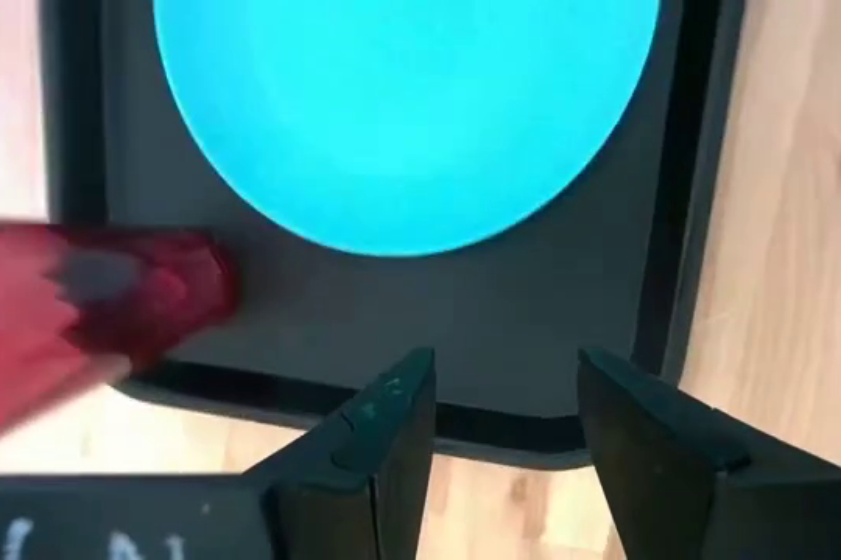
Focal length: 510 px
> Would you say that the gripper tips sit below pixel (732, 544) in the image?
No.
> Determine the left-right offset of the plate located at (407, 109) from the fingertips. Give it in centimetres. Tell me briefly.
Should be 3.6 cm to the left.
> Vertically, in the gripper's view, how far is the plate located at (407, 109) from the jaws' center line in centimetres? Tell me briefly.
A correction of 5.2 cm up.
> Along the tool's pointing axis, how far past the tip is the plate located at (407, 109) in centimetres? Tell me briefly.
The plate located at (407, 109): 17.3 cm.
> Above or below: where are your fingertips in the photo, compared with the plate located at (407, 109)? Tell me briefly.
In the photo, the fingertips are below the plate located at (407, 109).
